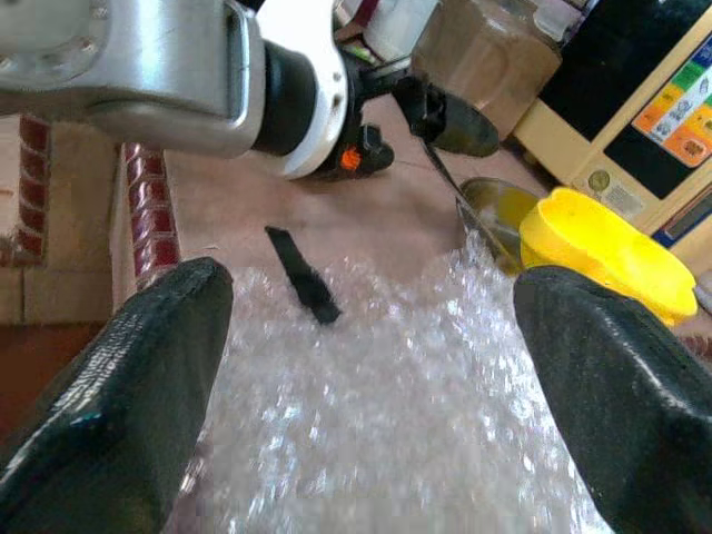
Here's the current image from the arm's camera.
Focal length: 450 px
Camera-to-spot at (x=104, y=354) range?
1) 13.4 centimeters 2) 6.1 centimeters 3) 9.1 centimeters 4) 4.2 centimeters

2

How far does the spot at (x=443, y=225) lie from the point of view of this shot?
1) 32.2 centimeters 2) 20.9 centimeters

1

Tell me which of the spot at (x=297, y=83) and the spot at (x=226, y=217) is more distant from the lens.
1) the spot at (x=226, y=217) 2) the spot at (x=297, y=83)

1

What is the distance between the camera and the spot at (x=282, y=145)?
1) 30.9 centimeters 2) 13.2 centimeters 3) 20.2 centimeters

3

How far off is the spot at (x=396, y=392) from whoever took this picture?
1) 25.6 centimeters 2) 15.7 centimeters

2

